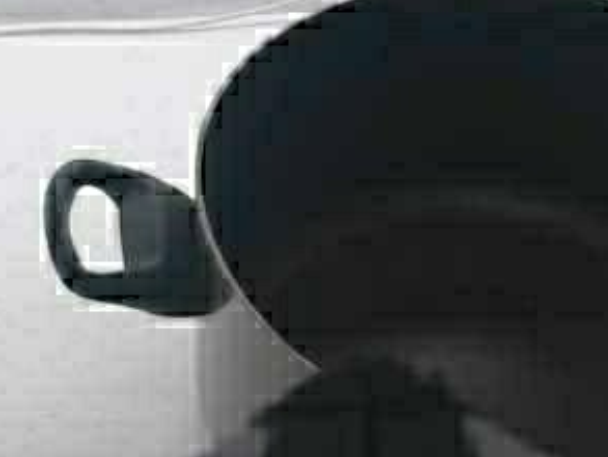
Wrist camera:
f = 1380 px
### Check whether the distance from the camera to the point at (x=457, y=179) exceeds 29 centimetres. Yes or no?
yes

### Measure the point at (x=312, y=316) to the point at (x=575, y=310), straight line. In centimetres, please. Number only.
12.6

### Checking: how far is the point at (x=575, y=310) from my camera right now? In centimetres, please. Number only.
65.0

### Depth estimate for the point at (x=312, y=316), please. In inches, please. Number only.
25.2

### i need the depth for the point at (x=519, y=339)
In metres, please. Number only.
0.636

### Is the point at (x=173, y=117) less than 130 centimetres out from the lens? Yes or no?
yes

